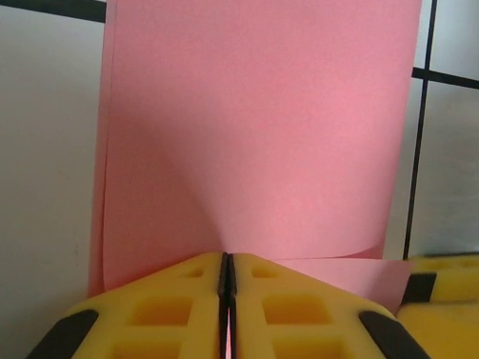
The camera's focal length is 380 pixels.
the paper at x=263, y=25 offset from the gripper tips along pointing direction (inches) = 1.2
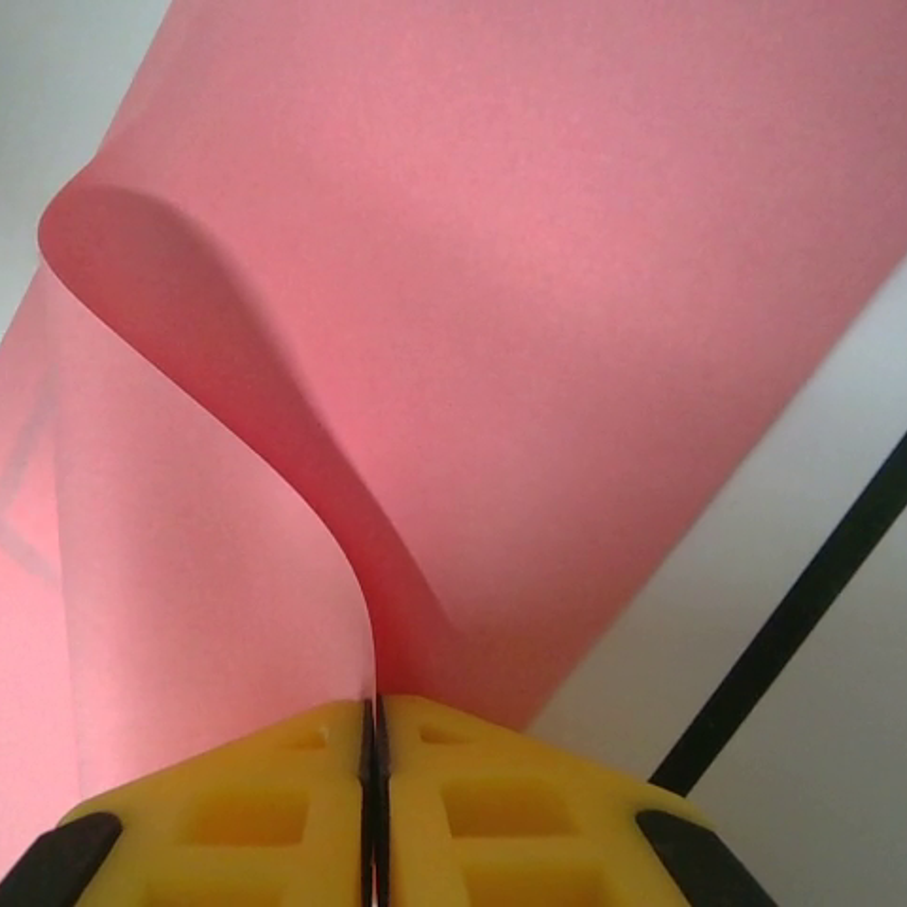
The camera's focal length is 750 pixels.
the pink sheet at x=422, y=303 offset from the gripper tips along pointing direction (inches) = 0.9
